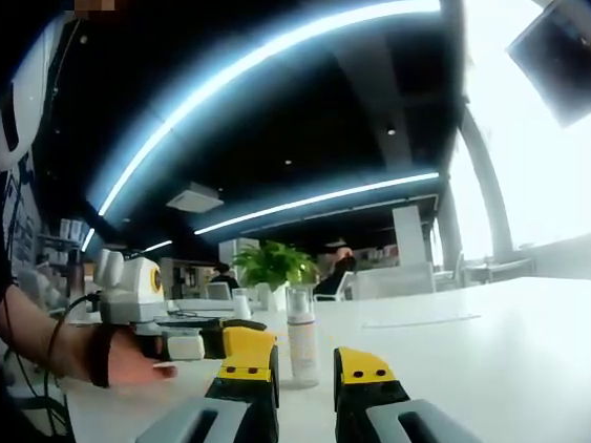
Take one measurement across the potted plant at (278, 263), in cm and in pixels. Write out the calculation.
True span ≈ 24.8 cm
Endpoints: (253, 287), (295, 249)
Apparent span = √((295 − 253)² + (287 − 249)²) = 57 px
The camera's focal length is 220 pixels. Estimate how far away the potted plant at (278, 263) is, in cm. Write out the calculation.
Distance = focal length × true span / apparent span = 220 × 24.8 / 57 = 95.7 cm
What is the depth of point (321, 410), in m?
0.167
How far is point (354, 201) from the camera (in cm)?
459.5
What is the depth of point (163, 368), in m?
0.194
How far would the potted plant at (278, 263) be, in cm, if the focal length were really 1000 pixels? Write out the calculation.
Distance = focal length × true span / apparent span = 1000 × 24.8 / 57 = 435.1 cm
